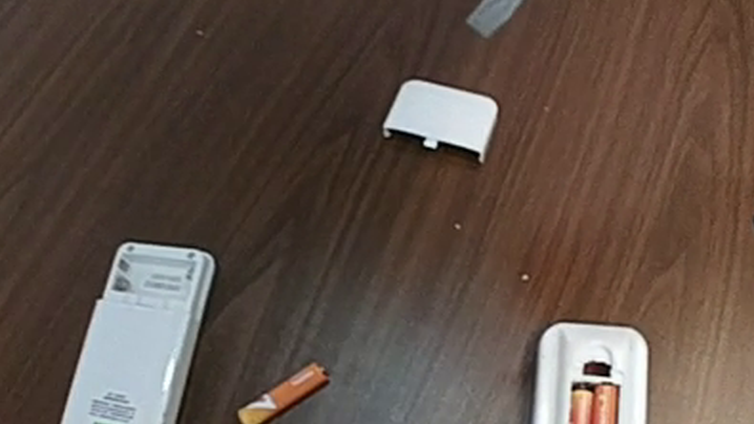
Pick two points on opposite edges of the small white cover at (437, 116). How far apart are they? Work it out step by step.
True size: about 5.4 cm
Endpoints: (392, 105), (491, 130)
Size in pixels = sqrt((491 - 392)^2 + (130 - 105)^2) = 102 px
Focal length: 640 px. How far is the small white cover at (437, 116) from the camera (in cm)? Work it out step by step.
Distance = focal length * true size / size in pixels = 640 * 5.4 / 102 = 33.9 cm
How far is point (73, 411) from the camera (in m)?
0.29
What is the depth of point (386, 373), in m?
0.29
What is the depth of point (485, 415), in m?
0.27
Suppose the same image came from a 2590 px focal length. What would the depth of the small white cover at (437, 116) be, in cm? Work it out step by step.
Distance = focal length * true size / size in pixels = 2590 * 5.4 / 102 = 137.1 cm
